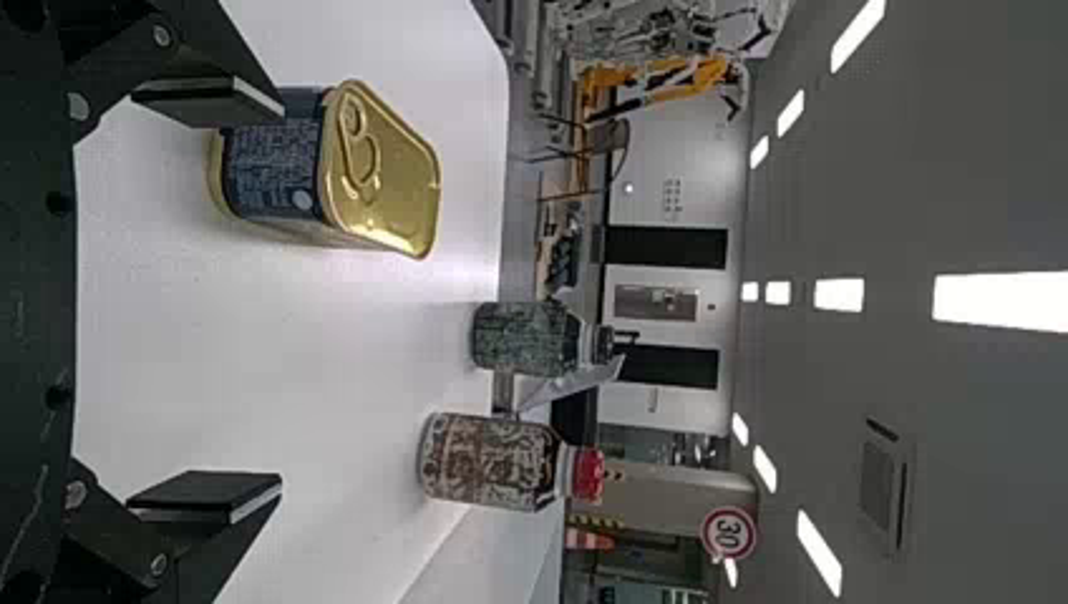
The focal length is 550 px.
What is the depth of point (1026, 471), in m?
2.538
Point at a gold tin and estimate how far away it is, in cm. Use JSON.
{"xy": [328, 177], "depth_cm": 18.4}
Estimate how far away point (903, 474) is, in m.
3.516
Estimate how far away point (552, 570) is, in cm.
57.1
